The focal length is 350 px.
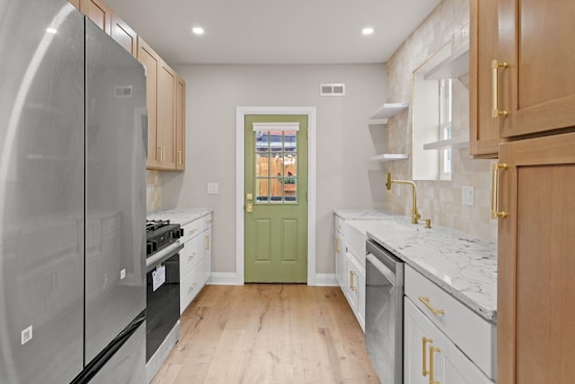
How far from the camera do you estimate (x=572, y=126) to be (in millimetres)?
665

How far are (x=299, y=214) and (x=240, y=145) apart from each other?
110cm

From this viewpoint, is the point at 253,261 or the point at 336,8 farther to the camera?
the point at 253,261

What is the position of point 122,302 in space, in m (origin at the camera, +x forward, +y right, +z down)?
(1.17, -0.56, 0.37)

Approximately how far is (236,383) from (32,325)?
1743 mm

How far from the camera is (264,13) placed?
285cm

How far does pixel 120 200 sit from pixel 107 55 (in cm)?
45

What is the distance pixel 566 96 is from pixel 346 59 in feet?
11.7

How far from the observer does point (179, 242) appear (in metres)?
2.66

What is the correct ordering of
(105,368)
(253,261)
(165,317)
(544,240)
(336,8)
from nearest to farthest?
(544,240)
(105,368)
(165,317)
(336,8)
(253,261)

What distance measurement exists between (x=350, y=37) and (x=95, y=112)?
116 inches

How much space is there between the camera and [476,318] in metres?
1.08

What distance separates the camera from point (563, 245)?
664mm

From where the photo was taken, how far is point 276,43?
11.4 feet

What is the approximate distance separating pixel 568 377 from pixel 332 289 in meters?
3.51

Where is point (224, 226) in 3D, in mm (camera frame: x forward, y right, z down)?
(4199, -770, 412)

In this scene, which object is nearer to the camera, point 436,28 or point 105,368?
point 105,368

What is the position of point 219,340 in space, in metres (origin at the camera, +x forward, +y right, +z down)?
(2.76, -0.54, 1.17)

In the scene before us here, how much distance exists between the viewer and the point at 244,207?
4211 mm

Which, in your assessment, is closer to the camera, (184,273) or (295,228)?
(184,273)

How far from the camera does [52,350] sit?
0.80 m

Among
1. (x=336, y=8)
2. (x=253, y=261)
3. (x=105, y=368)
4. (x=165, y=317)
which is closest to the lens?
(x=105, y=368)

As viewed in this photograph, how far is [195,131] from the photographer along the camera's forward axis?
4135mm
